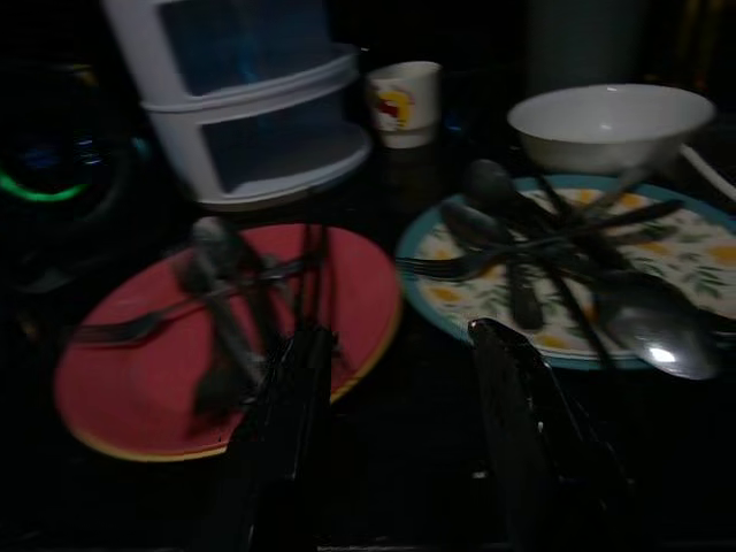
how far between the patterned plate seen at x=702, y=259 and pixel x=281, y=199
Report lengths in cm.
35.7 centimetres
Taking depth into account, what's the distance between pixel x=292, y=442 and pixel x=84, y=273 in cm?
44.9 centimetres
From this vantage point, how far off is the patterned plate seen at x=702, y=259 in cm?
27.8 centimetres
I want to know how far pixel x=184, y=435 is from pixel x=490, y=204. Report lengths in cm.
25.9 centimetres
Camera distance of pixel x=162, y=343 in cm?
30.9 centimetres
Find the depth of pixel x=184, y=435. Report lengths in cm.
23.4 centimetres
Need to know how much deeper pixel x=490, y=204 is than pixel x=292, y=442. Report lengths in cm.
28.9 centimetres
